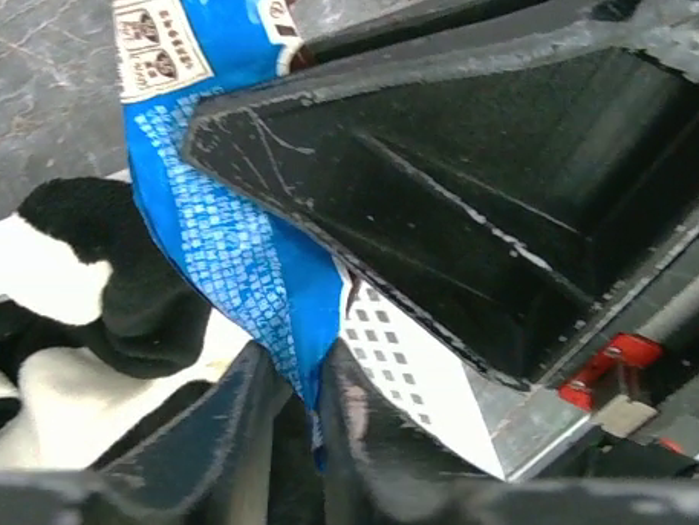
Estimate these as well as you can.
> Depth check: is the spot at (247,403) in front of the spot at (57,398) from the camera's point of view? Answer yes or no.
Yes
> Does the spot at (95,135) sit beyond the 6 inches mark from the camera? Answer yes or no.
Yes
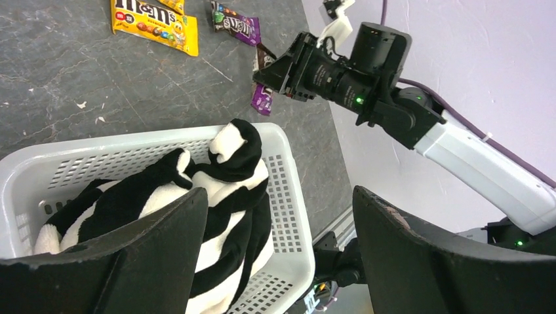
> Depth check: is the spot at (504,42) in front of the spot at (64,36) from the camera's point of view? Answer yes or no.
No
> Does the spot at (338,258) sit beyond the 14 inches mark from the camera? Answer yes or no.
Yes
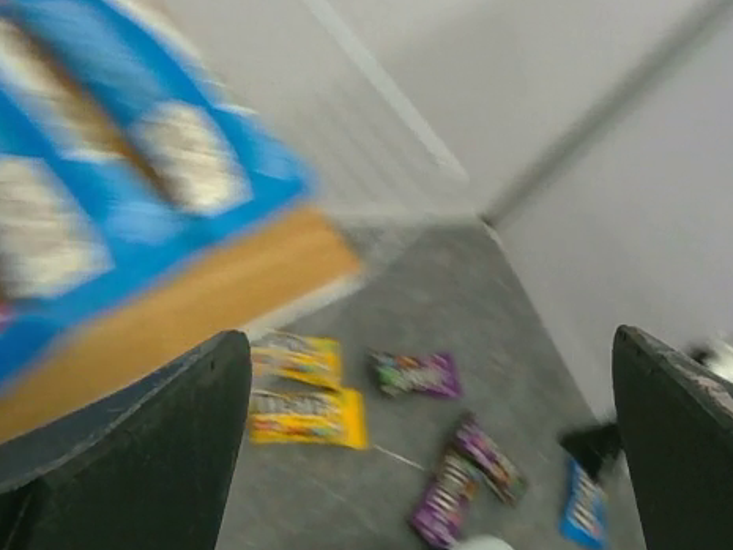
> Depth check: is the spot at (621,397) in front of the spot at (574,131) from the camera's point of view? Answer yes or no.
Yes
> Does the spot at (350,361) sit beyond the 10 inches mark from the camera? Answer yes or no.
Yes
